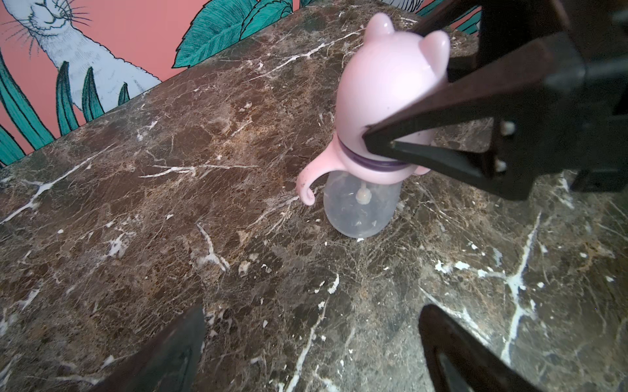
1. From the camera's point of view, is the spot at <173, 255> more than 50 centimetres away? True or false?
false
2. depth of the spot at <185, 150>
33.4 centimetres
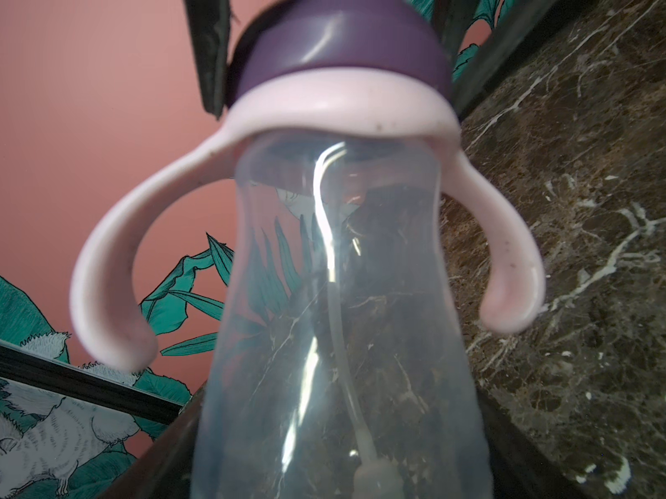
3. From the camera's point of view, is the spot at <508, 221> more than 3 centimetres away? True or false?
true
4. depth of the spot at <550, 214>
28.6 centimetres
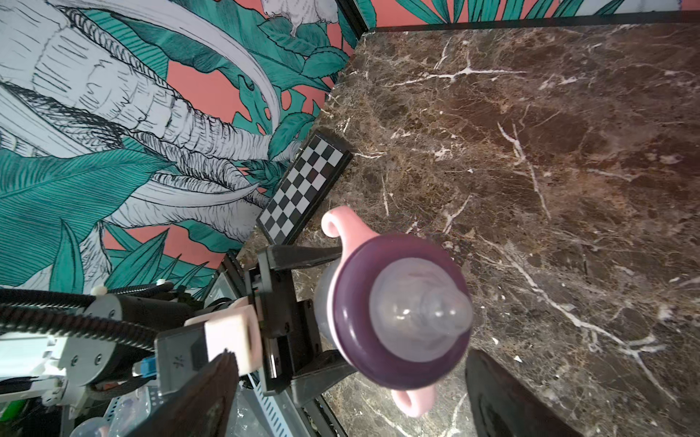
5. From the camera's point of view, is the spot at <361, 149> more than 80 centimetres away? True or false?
false
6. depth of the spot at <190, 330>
13.0 centimetres
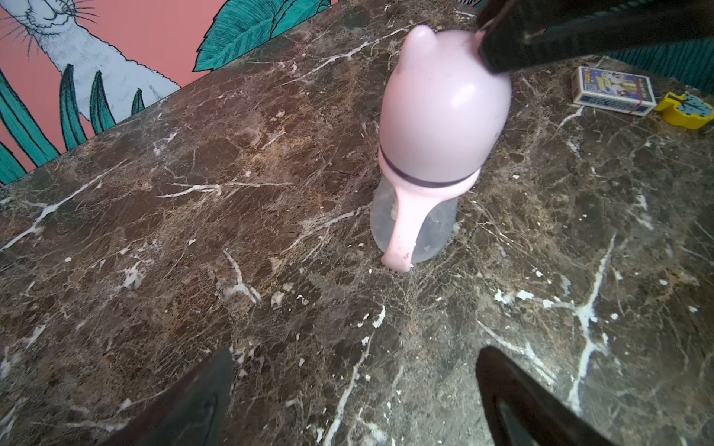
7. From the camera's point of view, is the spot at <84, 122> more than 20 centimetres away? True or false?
true
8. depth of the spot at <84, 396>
21.5 centimetres
